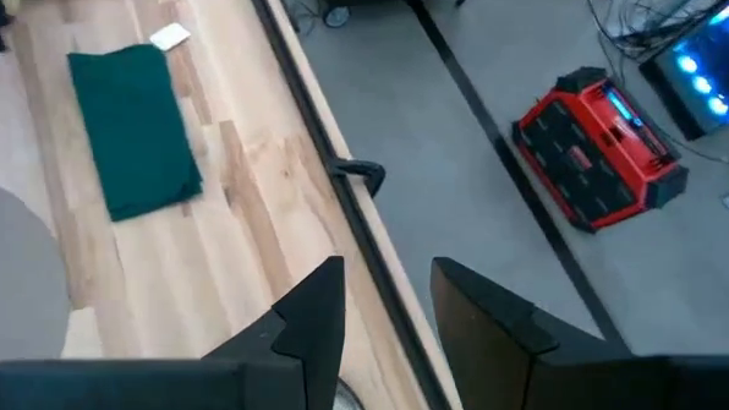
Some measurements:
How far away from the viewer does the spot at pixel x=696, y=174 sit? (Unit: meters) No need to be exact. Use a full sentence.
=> From where the picture was taken, the spot at pixel x=696, y=174 is about 1.91 m away.
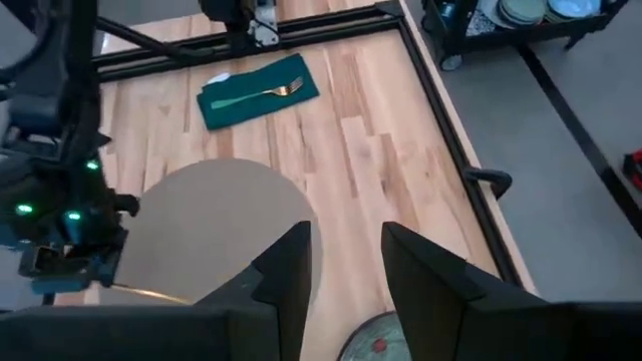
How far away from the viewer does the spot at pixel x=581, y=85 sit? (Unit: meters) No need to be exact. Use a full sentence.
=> From where the picture was taken, the spot at pixel x=581, y=85 is about 1.65 m away.
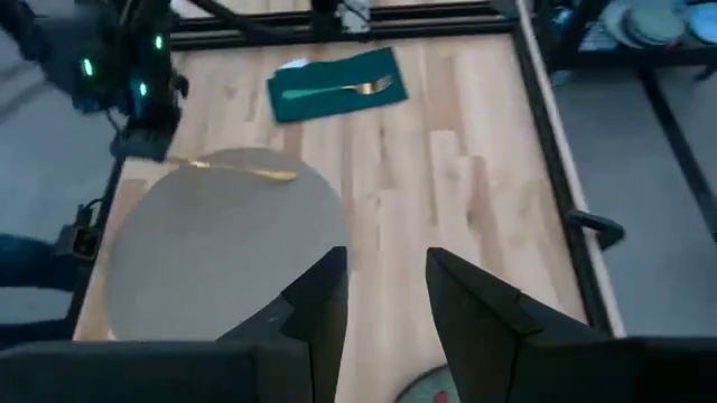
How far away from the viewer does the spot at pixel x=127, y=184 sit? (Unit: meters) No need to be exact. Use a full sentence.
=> From where the picture was taken, the spot at pixel x=127, y=184 is about 0.62 m away.
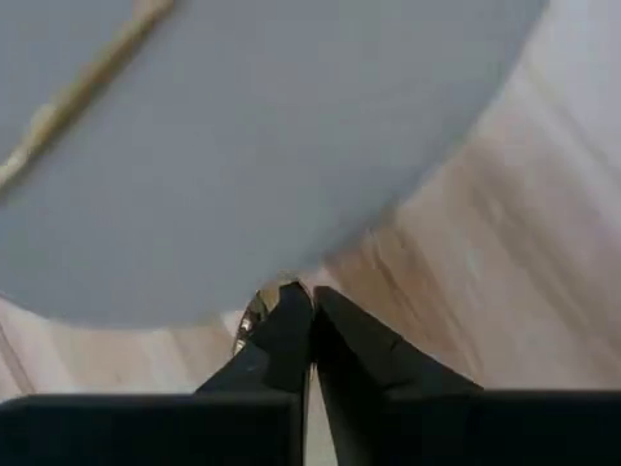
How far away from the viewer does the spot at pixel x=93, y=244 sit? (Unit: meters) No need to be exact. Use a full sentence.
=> From where the picture was taken, the spot at pixel x=93, y=244 is about 0.18 m away.
